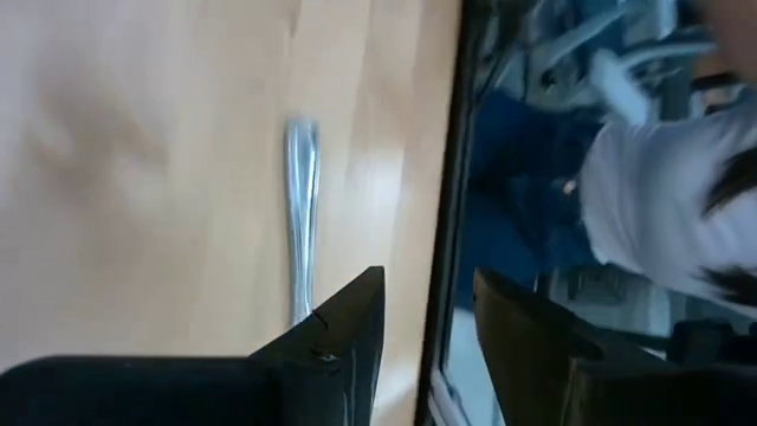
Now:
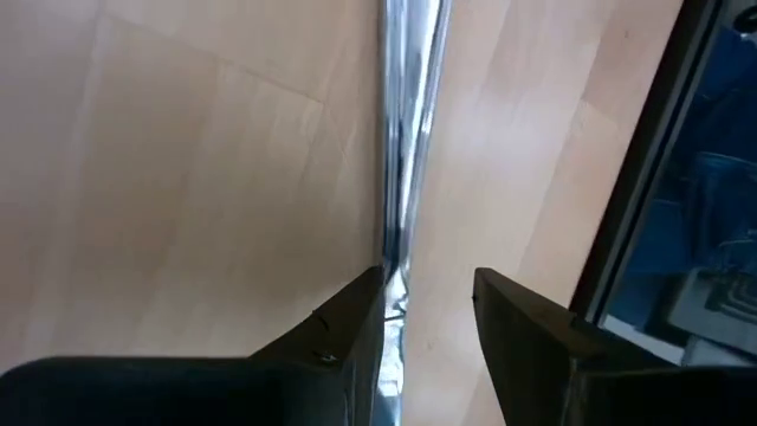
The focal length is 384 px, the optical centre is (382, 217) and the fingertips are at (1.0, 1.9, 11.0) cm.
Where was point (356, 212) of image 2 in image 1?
[277, 274]
